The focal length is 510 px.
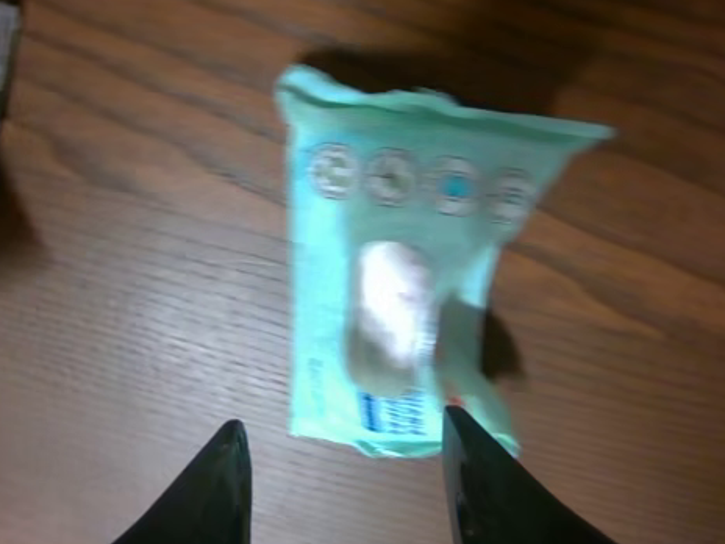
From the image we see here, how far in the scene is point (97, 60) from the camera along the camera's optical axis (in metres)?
0.148

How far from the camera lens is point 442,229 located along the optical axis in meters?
0.140

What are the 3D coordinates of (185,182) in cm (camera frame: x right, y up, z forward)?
(-5.7, 2.9, 16.0)

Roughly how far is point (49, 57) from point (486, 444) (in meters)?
0.162

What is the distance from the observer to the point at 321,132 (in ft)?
0.442

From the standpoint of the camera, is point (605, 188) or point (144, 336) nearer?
point (605, 188)

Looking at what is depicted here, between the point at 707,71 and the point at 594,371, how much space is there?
98mm

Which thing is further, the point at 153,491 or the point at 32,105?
the point at 153,491

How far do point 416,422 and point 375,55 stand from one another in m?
0.107

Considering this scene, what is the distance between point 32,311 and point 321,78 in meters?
0.134

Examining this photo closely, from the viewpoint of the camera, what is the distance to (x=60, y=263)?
171 mm

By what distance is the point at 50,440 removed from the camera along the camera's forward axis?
197 mm

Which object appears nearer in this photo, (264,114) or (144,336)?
(264,114)

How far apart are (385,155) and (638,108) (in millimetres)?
78

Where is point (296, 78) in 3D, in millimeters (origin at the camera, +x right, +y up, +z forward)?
(-19, 55, 144)

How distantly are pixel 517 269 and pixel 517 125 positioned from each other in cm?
4.8

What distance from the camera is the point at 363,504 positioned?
8.00 inches

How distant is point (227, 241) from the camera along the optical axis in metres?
0.167

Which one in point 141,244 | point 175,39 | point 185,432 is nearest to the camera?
point 175,39

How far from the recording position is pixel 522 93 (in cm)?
15.0

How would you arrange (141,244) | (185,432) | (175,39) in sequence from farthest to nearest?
(185,432), (141,244), (175,39)

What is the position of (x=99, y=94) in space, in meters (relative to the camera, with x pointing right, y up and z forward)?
(-0.081, 0.055, 0.151)

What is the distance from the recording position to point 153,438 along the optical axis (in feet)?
0.641
